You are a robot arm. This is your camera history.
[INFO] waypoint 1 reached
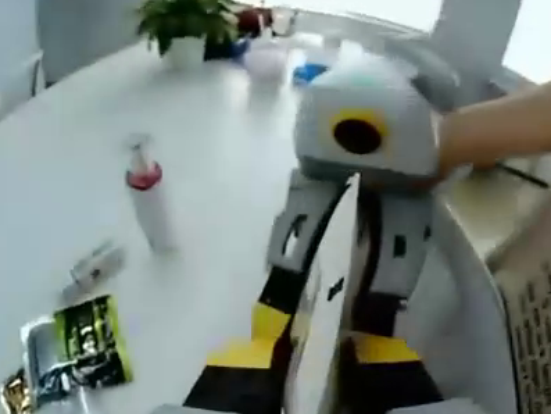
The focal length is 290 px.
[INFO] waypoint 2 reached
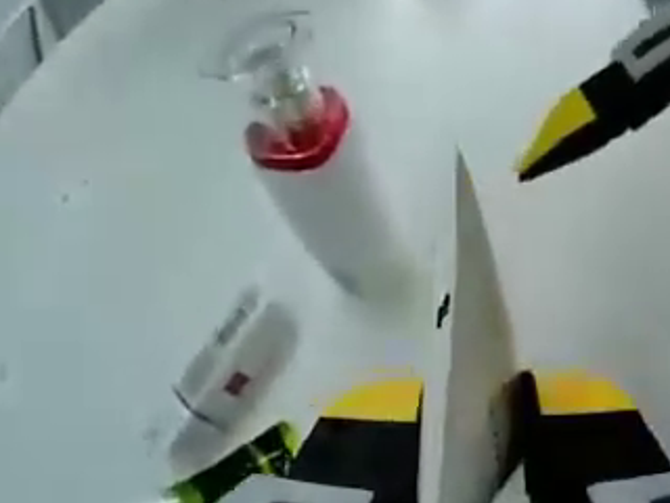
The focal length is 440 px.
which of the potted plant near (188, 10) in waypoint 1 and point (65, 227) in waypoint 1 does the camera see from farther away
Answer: The potted plant near (188, 10) in waypoint 1.
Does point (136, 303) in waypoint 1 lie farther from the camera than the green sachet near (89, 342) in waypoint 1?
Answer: Yes.
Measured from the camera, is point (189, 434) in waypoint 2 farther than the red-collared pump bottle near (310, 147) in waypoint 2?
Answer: Yes.
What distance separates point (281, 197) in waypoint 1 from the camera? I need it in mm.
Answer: 478mm.
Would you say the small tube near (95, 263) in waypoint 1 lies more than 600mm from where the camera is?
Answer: No.
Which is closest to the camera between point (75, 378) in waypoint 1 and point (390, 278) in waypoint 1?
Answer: Point (390, 278) in waypoint 1.
